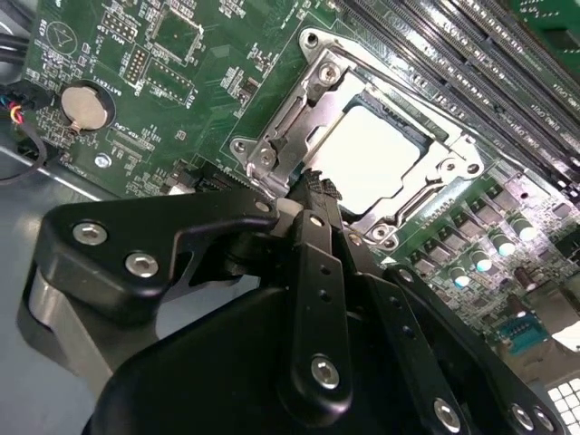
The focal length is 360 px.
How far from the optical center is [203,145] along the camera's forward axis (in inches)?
6.67

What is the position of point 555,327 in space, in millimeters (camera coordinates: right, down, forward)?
(140, 58, 186)

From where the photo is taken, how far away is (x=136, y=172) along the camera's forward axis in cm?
18.0

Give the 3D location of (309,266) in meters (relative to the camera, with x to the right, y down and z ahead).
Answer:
(0.005, 0.013, 0.091)

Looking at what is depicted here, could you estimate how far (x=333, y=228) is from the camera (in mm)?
128

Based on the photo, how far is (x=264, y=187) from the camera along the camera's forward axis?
0.578 feet

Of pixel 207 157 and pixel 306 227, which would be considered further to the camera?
pixel 207 157

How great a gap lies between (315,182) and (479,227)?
3.57 inches

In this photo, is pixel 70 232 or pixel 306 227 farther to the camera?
pixel 306 227

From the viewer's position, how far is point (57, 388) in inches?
10.03

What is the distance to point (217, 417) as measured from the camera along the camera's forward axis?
0.055 metres

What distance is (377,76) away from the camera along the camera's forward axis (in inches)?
5.70

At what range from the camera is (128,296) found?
0.065 meters

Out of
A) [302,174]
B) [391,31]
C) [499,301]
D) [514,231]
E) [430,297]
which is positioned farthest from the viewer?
[499,301]

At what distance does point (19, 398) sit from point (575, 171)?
1.200 ft

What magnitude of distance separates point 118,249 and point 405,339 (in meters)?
0.064

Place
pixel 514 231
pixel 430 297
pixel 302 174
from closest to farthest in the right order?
pixel 430 297
pixel 302 174
pixel 514 231

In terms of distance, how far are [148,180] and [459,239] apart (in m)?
0.161

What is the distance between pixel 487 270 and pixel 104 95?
214 mm

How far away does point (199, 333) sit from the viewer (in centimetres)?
6.7

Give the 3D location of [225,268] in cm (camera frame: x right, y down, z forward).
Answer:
(-1.9, 1.6, 10.7)

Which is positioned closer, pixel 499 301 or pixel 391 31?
pixel 391 31
